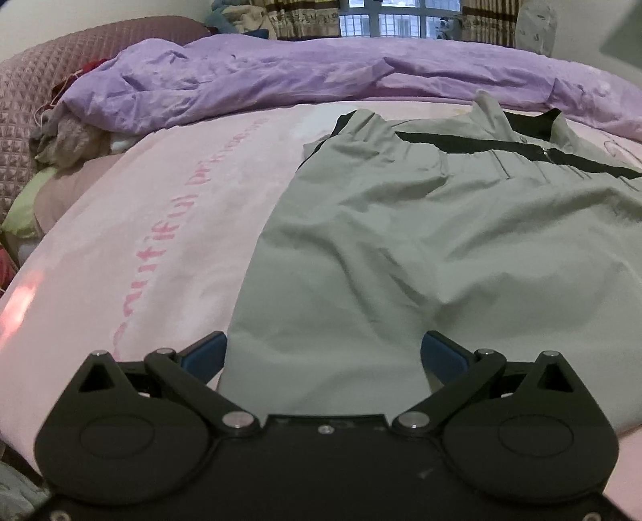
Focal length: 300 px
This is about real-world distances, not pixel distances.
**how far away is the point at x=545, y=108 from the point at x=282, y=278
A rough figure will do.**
My estimate is 638 millimeters.

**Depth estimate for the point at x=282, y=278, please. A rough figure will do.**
It's about 166 millimeters away.

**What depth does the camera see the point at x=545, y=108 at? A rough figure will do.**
About 442 millimeters.

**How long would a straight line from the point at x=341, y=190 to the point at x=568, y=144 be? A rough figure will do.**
About 323 millimeters apart.

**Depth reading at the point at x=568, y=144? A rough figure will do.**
I'd say 272 millimeters.

